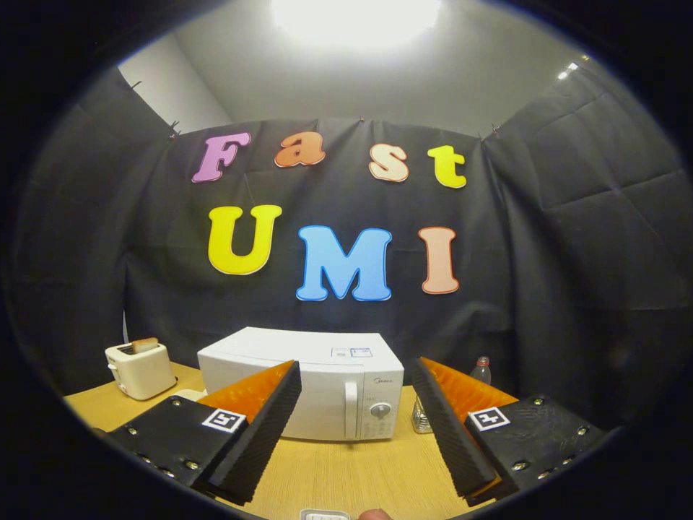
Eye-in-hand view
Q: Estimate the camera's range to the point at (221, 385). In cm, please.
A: 33.9 centimeters
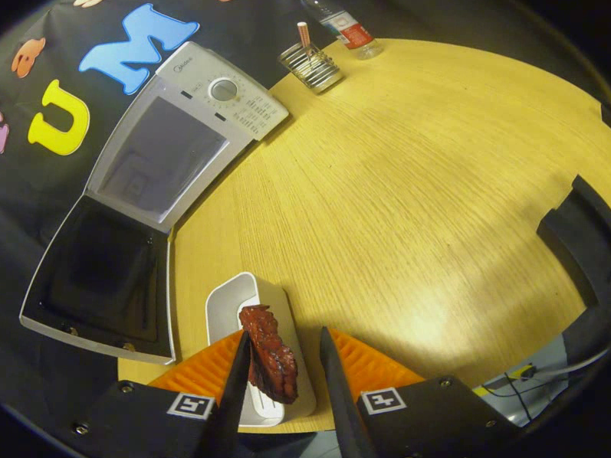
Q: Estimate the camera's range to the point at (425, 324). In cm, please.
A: 14.3 centimeters
